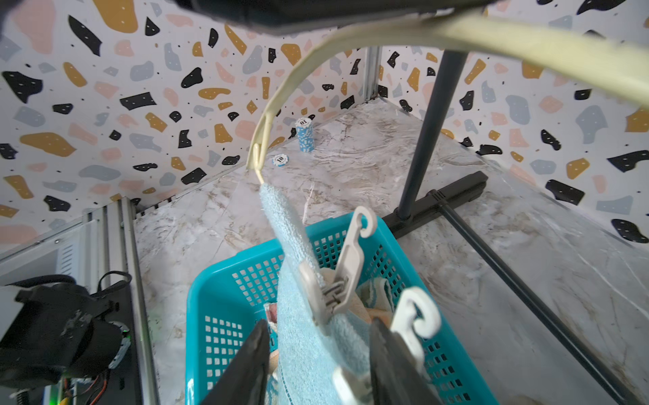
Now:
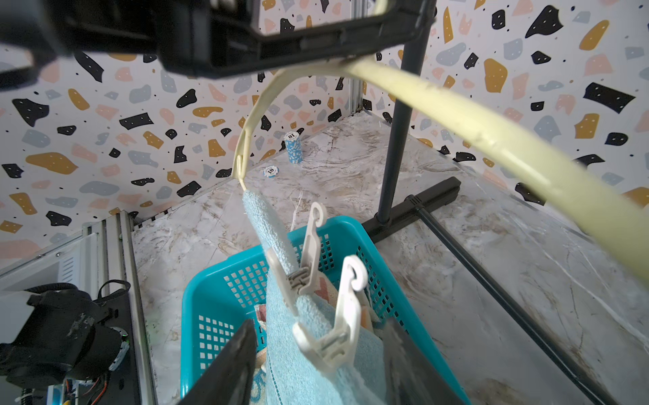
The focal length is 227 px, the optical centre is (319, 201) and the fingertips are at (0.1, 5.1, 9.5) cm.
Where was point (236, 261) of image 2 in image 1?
[246, 257]
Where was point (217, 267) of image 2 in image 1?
[225, 263]
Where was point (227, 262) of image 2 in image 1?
[236, 258]
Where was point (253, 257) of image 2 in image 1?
[264, 253]
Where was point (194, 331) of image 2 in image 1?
[200, 333]
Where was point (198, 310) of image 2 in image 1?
[204, 310]
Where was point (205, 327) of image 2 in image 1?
[212, 328]
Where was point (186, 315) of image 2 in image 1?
[191, 315]
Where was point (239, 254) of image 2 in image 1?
[250, 250]
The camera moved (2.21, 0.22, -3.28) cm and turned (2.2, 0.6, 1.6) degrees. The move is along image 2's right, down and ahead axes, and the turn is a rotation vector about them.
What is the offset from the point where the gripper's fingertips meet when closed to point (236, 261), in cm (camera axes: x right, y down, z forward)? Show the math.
Same point in image 1: (246, 257)
Lens distortion: small
Without the rotation = (246, 257) rotated by (-2.2, -0.6, -1.6) degrees = (244, 269)
Parallax in x = 244 − 236 = 8 px, too small to triangulate
Estimated depth ≈ 32.3 cm
Right of the camera ≈ -11.8 cm
Down from the camera ≈ 7.9 cm
From the fingertips = (right, down, depth) − fingertips = (-11.8, 7.9, 32.3) − (0.1, 5.1, 9.5) = (-11.9, 2.8, 22.8) cm
Would the fingertips close on that exact spot? no
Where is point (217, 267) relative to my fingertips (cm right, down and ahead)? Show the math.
Same point in image 1: (225, 263)
Lens distortion: small
Without the rotation = (225, 263) rotated by (-2.2, -0.6, -1.6) degrees = (223, 275)
Parallax in y = 275 − 267 = 8 px, too small to triangulate
Estimated depth ≈ 31.9 cm
Right of the camera ≈ -14.4 cm
Down from the camera ≈ 8.7 cm
From the fingertips = (right, down, depth) − fingertips = (-14.4, 8.7, 31.9) − (0.1, 5.1, 9.5) = (-14.5, 3.6, 22.4) cm
Would the fingertips close on that exact spot? no
